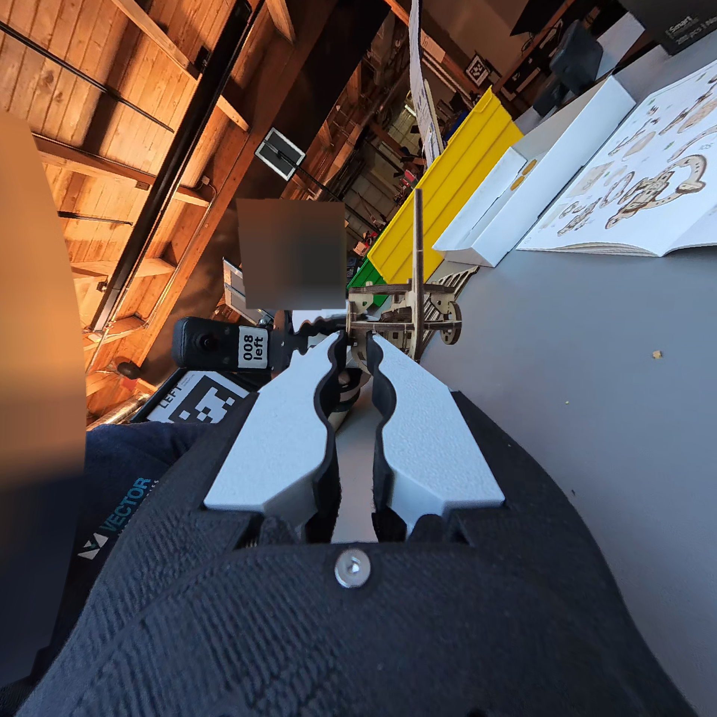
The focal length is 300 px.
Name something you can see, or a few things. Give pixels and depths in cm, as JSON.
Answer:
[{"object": "wooden model", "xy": [407, 322], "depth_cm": 13.8}]

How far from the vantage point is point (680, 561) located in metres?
0.082

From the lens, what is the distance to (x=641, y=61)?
298mm

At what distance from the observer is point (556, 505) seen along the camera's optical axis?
0.208 feet

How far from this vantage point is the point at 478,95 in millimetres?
3621

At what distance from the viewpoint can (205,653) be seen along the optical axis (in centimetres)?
4.1

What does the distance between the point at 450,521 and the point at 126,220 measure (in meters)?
5.058

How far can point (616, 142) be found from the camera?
240mm

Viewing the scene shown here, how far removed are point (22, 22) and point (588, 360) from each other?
3631 millimetres

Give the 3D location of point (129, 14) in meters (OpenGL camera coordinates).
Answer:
(-1.668, 2.503, -2.186)

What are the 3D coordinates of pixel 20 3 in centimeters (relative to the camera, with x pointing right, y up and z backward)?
(-211.8, 222.6, -188.5)

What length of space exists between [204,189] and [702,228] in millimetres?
5755

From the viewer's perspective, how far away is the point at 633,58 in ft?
1.084

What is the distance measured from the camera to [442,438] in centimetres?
7.9

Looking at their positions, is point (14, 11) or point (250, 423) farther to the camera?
point (14, 11)

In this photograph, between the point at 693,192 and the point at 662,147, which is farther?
the point at 662,147

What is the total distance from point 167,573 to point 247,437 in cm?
3.2

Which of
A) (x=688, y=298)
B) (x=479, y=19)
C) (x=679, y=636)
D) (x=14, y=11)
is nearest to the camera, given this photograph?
(x=679, y=636)
